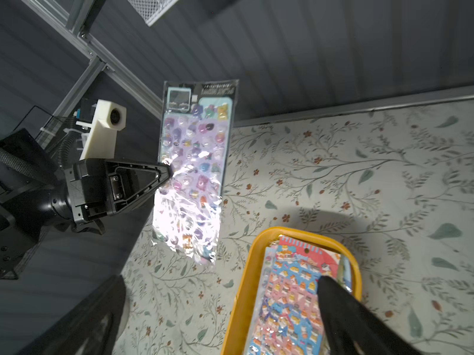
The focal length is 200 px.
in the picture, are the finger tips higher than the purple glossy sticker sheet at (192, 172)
nope
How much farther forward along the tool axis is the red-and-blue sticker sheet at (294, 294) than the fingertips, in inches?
approximately 5.1 inches
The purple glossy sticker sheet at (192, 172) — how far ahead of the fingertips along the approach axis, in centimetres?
approximately 14.4 centimetres
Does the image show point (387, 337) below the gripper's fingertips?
yep
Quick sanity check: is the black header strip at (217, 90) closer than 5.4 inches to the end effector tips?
nope
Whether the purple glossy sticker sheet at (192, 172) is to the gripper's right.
nope
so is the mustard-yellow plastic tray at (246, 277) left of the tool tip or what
nope
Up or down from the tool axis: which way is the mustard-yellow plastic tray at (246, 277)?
down
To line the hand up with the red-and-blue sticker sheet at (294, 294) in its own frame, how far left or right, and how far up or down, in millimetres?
right 105 millimetres and down 194 millimetres
